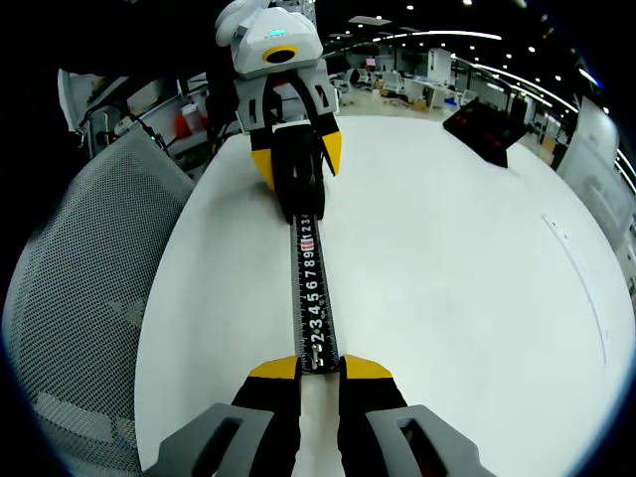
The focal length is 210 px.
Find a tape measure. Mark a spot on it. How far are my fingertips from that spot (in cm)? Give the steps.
Where the fingertips would meet: pixel (327, 348), depth ≈ 12.5 cm
Tape measure: pixel (316, 347), depth ≈ 12.1 cm
Forward = object depth - fingertip depth = 12.1 - 12.5 = -0.4 cm
Right of the fingertips ≈ -0.7 cm
Down from the fingertips ≈ -0.3 cm
Straight-line distance = √(forward² + right² + down²) = √((-0.4)² + (-0.7)² + (-0.3)²) = 0.9 cm
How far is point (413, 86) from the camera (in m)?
2.88
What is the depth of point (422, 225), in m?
0.20
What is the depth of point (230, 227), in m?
0.22
